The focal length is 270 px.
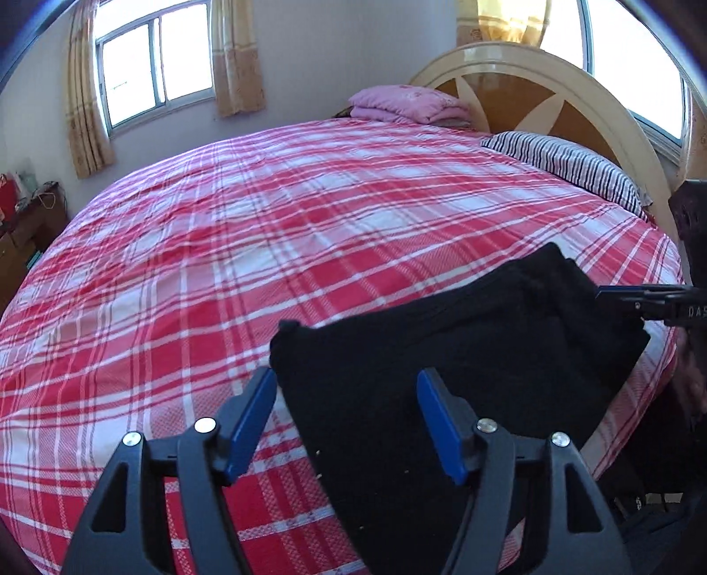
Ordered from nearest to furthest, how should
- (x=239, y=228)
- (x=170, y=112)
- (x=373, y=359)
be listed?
(x=373, y=359) < (x=239, y=228) < (x=170, y=112)

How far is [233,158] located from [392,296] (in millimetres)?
672

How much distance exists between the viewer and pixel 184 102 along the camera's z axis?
4.063ft

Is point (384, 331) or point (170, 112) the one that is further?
point (170, 112)

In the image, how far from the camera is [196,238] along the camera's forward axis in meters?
0.309

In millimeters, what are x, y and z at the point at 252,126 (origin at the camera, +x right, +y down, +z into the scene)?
(-663, -1254, 1558)

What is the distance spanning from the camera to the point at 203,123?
1.396 metres

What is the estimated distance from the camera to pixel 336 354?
0.537 feet

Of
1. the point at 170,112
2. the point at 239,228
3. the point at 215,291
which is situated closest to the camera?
the point at 215,291

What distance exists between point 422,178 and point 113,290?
49.8 cm

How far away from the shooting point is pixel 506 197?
0.370 meters

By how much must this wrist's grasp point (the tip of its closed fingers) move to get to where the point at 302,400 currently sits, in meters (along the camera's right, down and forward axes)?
(-0.025, 0.022, 0.016)

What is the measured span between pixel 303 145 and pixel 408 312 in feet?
2.171

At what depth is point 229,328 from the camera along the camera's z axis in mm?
201

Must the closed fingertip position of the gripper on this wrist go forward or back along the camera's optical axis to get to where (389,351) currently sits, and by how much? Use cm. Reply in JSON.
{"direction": "forward", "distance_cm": 3.2}

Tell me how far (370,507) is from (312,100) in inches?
86.70

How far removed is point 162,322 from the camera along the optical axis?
0.674ft

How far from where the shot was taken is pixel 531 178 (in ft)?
1.580

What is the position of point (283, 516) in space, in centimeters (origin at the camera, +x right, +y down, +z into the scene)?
(-3.4, 11.8, 11.1)

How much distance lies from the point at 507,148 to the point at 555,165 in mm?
174

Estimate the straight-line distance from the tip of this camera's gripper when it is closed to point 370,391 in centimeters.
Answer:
2.7

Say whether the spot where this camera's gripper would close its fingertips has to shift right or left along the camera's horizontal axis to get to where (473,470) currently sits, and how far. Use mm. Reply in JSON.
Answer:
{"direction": "right", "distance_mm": 38}

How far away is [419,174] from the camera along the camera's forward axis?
0.434 m

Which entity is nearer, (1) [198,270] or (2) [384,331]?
(2) [384,331]

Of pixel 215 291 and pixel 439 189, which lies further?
pixel 439 189

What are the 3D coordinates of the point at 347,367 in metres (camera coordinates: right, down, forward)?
(0.001, 0.039, 0.158)

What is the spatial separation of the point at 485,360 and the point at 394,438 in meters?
0.078
